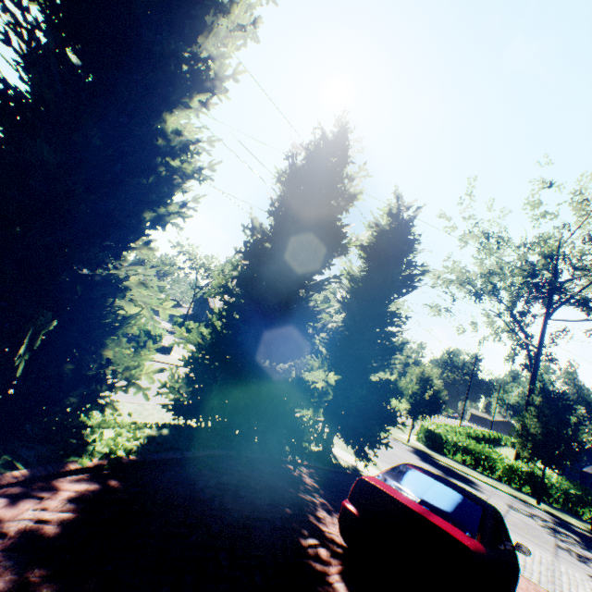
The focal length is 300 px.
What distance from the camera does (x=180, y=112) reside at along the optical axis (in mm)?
4781

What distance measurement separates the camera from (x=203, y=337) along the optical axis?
9227mm

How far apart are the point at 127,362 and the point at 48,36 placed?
432cm

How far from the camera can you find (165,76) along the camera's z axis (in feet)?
16.9

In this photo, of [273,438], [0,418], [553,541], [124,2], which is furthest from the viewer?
[553,541]

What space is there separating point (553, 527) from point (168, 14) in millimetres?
23953

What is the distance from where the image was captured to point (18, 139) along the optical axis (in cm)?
366

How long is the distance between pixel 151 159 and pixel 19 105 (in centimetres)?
162

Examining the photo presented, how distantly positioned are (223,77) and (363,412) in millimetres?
12151

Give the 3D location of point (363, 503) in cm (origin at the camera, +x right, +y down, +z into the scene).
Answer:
(97, 300, 428)

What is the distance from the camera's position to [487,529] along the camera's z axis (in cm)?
407

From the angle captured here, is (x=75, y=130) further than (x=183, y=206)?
No

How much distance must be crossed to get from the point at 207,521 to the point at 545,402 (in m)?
22.4

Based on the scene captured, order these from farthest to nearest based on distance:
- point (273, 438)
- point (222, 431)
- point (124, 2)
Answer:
point (273, 438) > point (222, 431) > point (124, 2)

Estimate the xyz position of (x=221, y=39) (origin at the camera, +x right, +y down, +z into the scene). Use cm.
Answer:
(-132, -454, 523)

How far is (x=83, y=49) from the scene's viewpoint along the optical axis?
495 centimetres

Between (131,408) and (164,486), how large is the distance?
7.33 metres

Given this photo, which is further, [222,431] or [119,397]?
[119,397]

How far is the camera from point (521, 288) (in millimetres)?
24844

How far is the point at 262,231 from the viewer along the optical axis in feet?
28.2

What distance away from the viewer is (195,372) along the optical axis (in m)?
6.95

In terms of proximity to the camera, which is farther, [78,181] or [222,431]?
[222,431]

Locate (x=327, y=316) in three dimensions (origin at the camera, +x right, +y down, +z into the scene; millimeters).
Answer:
(1534, 1000, 14227)
